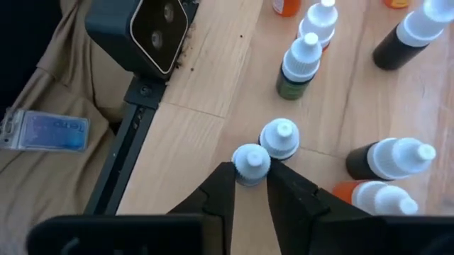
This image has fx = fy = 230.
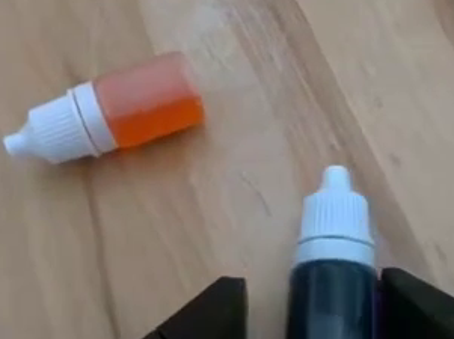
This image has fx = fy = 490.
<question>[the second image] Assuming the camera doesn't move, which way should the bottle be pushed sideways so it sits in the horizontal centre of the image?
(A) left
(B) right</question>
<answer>(B)</answer>
